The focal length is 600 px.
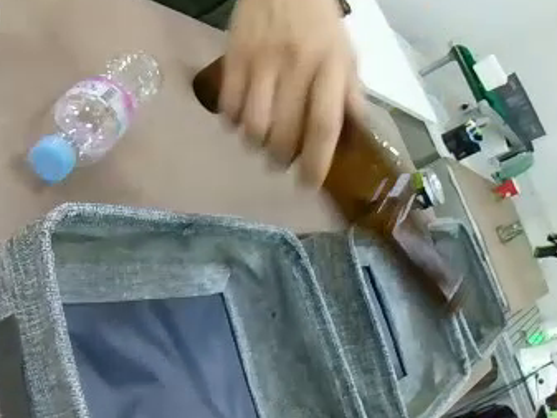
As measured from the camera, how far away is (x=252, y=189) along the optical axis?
2.193 ft

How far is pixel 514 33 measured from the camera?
10.469 ft

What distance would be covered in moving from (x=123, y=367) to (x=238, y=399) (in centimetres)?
12.1

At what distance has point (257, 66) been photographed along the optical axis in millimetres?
392

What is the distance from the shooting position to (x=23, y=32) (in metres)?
0.478

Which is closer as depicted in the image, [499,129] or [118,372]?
[118,372]

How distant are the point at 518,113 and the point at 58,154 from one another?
250.8 cm

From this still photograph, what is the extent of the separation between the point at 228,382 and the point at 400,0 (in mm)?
2609

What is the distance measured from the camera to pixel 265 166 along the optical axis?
719 mm

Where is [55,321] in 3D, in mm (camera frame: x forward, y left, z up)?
(287, 114, -56)

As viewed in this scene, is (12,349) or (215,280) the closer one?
(12,349)

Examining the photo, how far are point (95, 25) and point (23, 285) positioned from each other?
1.135 ft

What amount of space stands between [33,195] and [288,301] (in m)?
0.239

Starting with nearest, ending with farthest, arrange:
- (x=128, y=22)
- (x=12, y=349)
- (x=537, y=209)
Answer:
1. (x=12, y=349)
2. (x=128, y=22)
3. (x=537, y=209)

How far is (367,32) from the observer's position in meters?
1.523

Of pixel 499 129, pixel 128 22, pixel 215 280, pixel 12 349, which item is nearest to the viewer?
pixel 12 349

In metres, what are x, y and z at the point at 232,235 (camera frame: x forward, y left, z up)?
(0.483, 0.037, -0.021)

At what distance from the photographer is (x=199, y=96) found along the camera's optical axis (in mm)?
665

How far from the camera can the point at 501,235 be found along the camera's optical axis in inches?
90.16

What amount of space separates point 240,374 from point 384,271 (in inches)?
14.31

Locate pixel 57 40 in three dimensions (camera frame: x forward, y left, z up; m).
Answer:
(0.509, 0.200, 0.158)

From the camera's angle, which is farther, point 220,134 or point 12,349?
point 220,134

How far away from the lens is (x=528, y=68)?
321.9 centimetres
